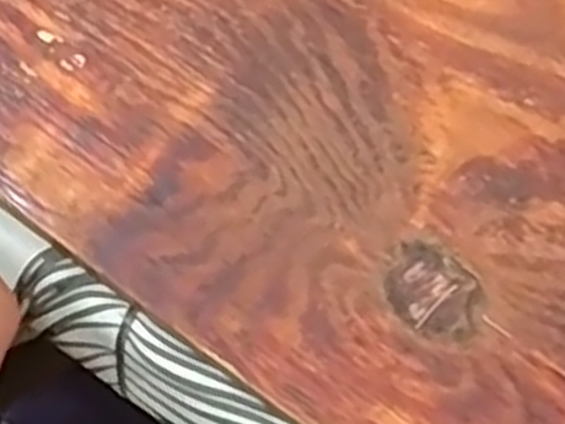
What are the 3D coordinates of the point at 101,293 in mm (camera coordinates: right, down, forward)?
(-59, 26, 307)

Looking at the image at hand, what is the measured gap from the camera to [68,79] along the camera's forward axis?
0.31 metres

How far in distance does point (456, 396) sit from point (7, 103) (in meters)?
0.17

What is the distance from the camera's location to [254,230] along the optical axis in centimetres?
30.3

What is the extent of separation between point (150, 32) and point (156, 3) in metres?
0.01

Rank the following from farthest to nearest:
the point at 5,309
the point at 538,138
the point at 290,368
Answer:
the point at 538,138 → the point at 290,368 → the point at 5,309

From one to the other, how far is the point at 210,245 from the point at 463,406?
90 mm

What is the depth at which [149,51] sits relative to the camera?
0.32m

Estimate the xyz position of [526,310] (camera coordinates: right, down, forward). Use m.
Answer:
(0.075, 0.030, 0.304)

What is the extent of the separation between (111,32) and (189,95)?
3.6 centimetres

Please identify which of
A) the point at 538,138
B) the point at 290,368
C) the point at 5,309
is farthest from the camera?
the point at 538,138

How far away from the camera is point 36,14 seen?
318mm

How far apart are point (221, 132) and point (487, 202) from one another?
0.09 m

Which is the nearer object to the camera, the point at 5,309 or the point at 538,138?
the point at 5,309

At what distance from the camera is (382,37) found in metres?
0.33

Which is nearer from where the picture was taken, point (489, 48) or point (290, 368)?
point (290, 368)

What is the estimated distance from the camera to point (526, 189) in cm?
31.7

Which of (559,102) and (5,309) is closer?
(5,309)

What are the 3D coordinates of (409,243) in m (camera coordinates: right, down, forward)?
(0.040, 0.010, 0.307)

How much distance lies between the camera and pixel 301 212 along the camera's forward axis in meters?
0.31

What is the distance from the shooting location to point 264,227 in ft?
1.00

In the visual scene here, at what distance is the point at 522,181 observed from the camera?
1.042ft

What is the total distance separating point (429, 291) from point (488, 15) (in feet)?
0.34
